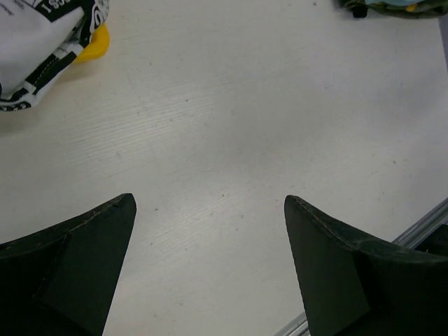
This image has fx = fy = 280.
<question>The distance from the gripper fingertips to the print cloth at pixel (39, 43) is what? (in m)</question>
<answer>Something like 0.180 m.</answer>
